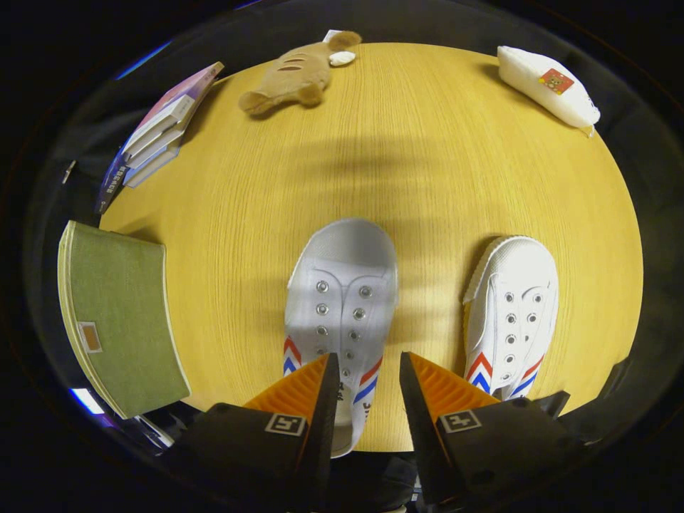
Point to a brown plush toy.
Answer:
(296, 73)

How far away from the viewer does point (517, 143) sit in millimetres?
188

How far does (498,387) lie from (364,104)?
382 mm

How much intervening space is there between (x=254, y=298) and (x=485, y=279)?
0.225m

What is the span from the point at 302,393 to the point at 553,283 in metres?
0.208

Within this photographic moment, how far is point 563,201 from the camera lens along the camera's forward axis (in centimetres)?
16.8

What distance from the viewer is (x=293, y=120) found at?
26.1 cm

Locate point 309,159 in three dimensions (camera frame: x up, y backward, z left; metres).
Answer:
(0.126, -0.245, 0.040)

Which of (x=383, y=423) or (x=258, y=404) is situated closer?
(x=258, y=404)

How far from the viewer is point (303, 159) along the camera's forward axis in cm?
24.7

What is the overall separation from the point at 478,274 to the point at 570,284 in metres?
0.130

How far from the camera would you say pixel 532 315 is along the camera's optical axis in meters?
0.135

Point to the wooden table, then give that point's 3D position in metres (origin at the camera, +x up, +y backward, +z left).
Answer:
(421, 164), at (0.111, -0.215, -0.079)

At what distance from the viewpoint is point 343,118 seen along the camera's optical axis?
9.65 inches

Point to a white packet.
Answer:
(547, 85)

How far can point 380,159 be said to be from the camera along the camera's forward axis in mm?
226

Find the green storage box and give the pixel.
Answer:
(118, 317)

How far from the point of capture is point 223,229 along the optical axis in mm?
257

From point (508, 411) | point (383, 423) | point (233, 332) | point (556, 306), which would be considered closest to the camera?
point (508, 411)

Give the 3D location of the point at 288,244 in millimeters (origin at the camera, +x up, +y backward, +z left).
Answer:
(14, -236, 55)

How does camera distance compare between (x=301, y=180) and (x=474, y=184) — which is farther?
(x=301, y=180)
